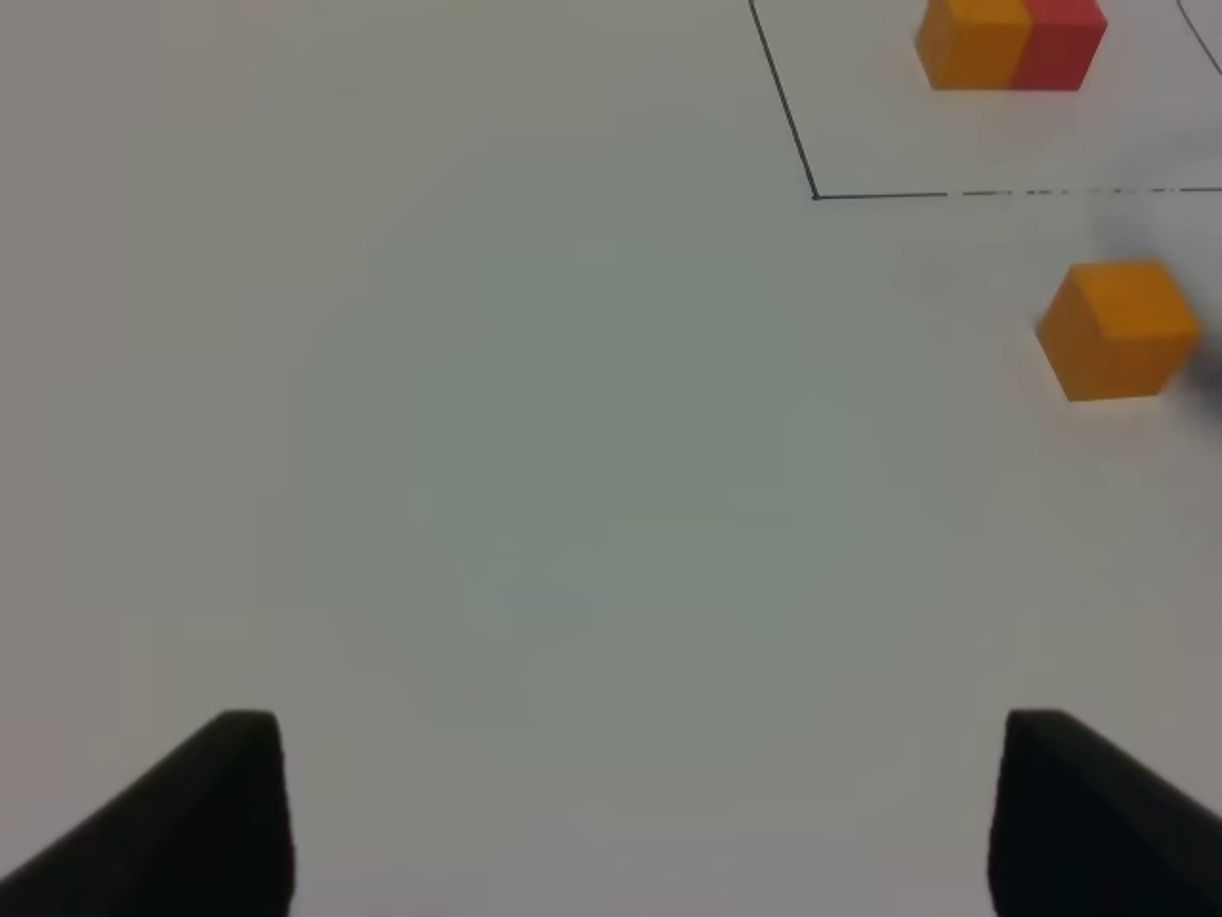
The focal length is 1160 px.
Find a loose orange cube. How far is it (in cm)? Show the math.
Location: (1121, 333)
Endpoints: (1037, 335), (1197, 324)
Size in pixels = sqrt((1197 - 1037)^2 + (335 - 324)^2) = 160 px
Actual size: about 5.1 cm
Depth = focal length * actual size / size in pixels = 1160 * 5.1 / 160 = 37.0 cm
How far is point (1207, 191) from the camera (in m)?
0.467
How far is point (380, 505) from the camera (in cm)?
34.5
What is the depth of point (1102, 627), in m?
0.327
